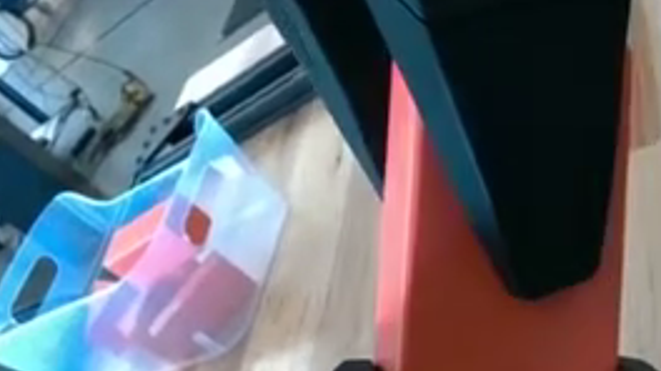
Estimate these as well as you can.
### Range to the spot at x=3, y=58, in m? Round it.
4.66m.

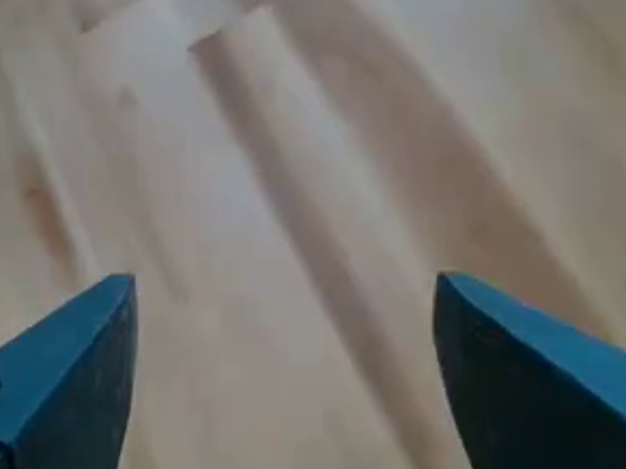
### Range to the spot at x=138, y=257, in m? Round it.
0.30m.

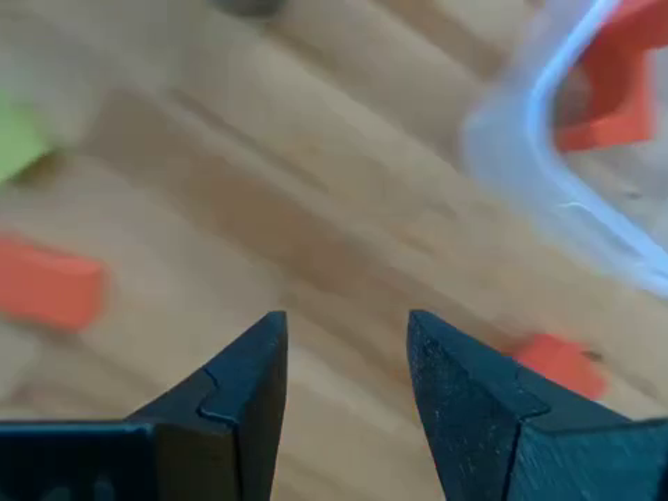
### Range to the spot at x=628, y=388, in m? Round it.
0.27m.

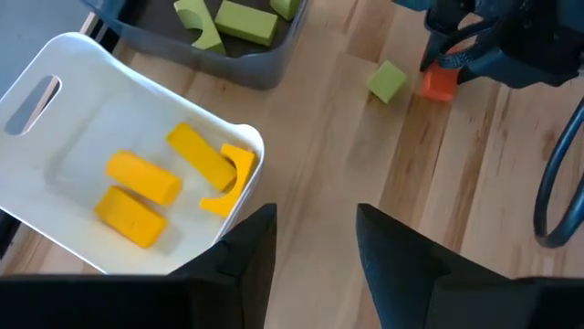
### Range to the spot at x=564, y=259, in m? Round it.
0.29m.

